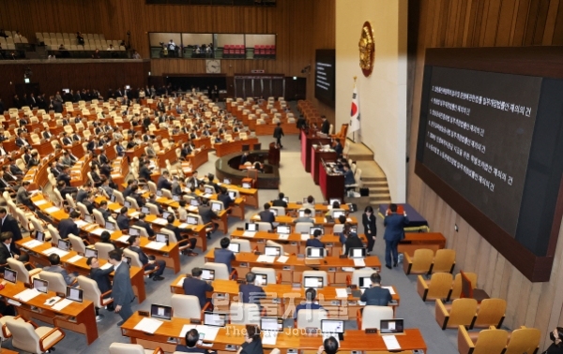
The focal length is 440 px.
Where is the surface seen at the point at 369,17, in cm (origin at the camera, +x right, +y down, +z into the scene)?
(341, -621, 1694)

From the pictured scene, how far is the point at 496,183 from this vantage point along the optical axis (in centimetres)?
759

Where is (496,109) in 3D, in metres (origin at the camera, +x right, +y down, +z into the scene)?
(3.73, -1.18, 7.55)

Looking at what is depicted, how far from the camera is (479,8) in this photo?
9.15 metres

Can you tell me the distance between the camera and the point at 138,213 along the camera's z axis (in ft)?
38.7

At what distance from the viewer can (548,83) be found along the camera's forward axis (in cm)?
612

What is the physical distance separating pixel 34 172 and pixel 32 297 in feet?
27.4

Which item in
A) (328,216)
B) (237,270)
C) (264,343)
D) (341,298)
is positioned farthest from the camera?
(328,216)

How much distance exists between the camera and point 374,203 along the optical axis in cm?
1486

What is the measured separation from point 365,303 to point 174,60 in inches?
1217

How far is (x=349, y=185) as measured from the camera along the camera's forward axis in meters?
14.9

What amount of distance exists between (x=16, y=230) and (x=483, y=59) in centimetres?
1055

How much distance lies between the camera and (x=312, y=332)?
654 cm

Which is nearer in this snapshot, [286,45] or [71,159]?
[71,159]

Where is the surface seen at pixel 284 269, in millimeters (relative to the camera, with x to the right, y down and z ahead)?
(70, 1968, 9289)

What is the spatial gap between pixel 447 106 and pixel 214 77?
2828cm

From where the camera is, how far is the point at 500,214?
745 centimetres

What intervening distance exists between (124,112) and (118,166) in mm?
10011

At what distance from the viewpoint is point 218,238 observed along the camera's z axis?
1232cm

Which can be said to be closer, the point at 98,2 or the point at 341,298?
the point at 341,298

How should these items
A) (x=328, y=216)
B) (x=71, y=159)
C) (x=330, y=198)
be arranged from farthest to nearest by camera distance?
(x=71, y=159)
(x=330, y=198)
(x=328, y=216)

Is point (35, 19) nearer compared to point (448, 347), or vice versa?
point (448, 347)

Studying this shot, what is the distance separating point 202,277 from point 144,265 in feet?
5.07
